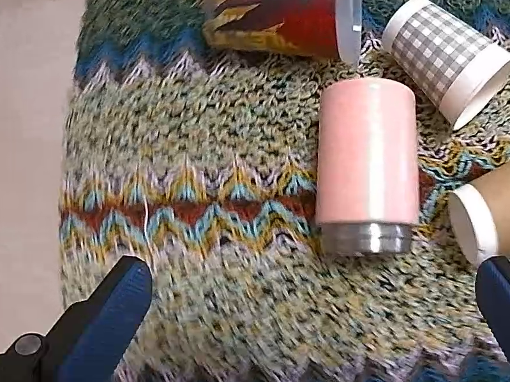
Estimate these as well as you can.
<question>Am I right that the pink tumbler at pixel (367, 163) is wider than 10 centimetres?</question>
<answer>nope</answer>
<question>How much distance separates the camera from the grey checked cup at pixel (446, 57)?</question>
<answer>The camera's distance to the grey checked cup at pixel (446, 57) comes out to 24.8 centimetres.</answer>
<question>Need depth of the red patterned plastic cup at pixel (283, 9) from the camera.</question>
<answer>The range from the camera to the red patterned plastic cup at pixel (283, 9) is 25.8 centimetres.</answer>
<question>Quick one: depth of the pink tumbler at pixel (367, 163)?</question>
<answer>The camera's distance to the pink tumbler at pixel (367, 163) comes out to 22.7 centimetres.</answer>
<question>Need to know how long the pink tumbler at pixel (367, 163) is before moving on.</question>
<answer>At full length, the pink tumbler at pixel (367, 163) measures close to 10.7 centimetres.</answer>
